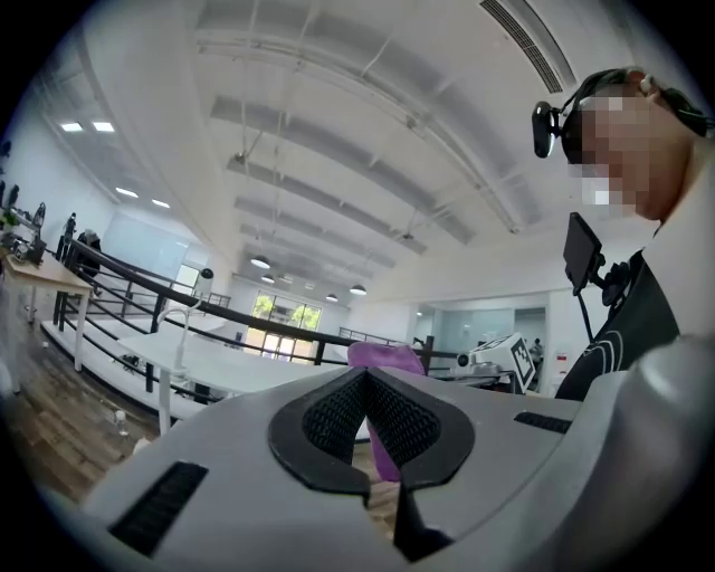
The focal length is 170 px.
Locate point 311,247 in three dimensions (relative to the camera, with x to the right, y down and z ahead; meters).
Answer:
(-2.026, -1.430, 6.202)

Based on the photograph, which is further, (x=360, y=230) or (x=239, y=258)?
(x=239, y=258)

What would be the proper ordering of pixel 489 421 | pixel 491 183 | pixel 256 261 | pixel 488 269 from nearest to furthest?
pixel 489 421 < pixel 491 183 < pixel 488 269 < pixel 256 261

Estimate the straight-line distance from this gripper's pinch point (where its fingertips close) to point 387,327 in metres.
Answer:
6.053

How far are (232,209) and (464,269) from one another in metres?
6.965

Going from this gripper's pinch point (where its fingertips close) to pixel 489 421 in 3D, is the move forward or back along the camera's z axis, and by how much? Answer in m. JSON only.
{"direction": "back", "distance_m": 0.045}

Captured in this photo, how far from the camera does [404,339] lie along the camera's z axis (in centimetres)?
506.1

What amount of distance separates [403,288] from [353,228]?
8.353 ft

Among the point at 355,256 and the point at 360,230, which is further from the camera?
the point at 355,256

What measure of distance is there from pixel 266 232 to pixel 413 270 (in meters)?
5.388

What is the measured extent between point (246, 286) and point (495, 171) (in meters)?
9.161

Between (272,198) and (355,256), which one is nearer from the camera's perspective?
(272,198)

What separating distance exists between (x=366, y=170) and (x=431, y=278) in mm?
3346

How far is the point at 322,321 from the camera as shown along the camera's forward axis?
311.78 inches

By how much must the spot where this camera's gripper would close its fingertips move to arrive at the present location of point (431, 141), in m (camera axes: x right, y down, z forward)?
(0.876, -1.942, 1.628)

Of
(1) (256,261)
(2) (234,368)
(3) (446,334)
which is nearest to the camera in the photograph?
(2) (234,368)

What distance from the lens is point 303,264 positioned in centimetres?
762.8

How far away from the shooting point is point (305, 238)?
5653 millimetres

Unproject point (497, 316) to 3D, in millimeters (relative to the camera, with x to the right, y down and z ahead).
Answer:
(3964, 950, 4236)

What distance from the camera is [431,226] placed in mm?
3877

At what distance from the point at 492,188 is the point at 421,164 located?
115.4 cm

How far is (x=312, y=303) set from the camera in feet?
25.577

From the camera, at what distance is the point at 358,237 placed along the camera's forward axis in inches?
208.16

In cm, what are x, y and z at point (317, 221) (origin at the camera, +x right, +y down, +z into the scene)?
(-141.1, -192.1, 486.2)

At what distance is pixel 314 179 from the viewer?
3250mm

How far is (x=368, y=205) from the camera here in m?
3.786

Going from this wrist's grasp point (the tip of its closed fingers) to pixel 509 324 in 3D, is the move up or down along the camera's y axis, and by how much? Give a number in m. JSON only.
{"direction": "down", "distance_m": 1.072}
